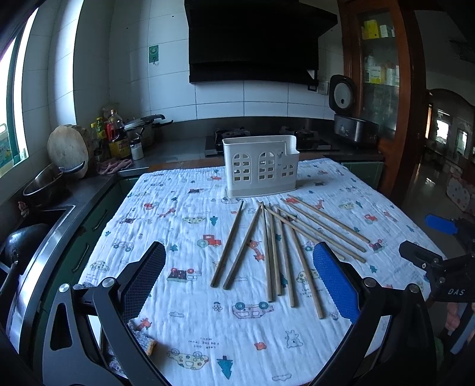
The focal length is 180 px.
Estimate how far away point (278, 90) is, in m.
1.145
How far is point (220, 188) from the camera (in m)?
0.518
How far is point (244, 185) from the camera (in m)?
0.461
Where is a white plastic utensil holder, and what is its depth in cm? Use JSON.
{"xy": [260, 166], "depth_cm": 43.9}
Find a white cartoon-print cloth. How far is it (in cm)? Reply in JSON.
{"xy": [184, 312], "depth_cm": 20.6}
